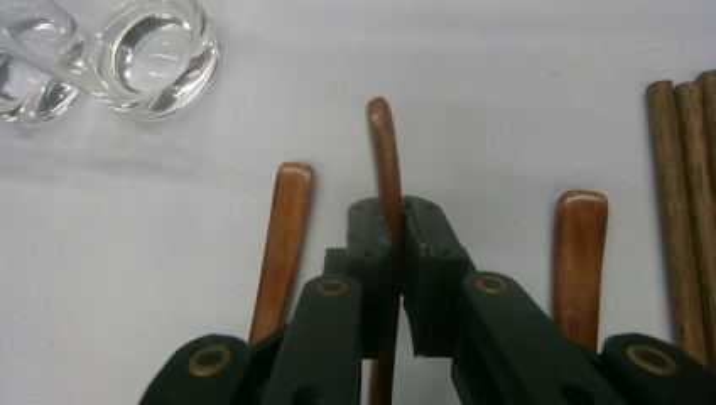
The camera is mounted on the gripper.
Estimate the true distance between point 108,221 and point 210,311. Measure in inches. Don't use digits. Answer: Three inches
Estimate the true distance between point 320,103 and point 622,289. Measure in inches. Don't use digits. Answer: Five inches
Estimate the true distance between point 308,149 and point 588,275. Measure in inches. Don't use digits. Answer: Five inches
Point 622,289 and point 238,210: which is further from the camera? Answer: Point 238,210
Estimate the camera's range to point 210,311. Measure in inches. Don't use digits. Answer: Six inches
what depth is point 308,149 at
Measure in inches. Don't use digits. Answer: Six inches
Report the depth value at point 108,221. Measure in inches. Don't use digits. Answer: Seven inches
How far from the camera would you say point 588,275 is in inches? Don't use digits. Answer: Five inches
